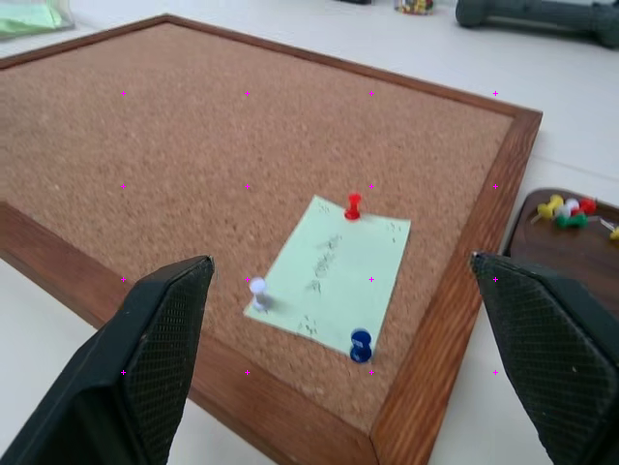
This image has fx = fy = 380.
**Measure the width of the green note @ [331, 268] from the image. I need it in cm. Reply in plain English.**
roughly 5.1 centimeters

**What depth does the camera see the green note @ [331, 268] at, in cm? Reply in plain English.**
About 16.3 centimeters from the camera.

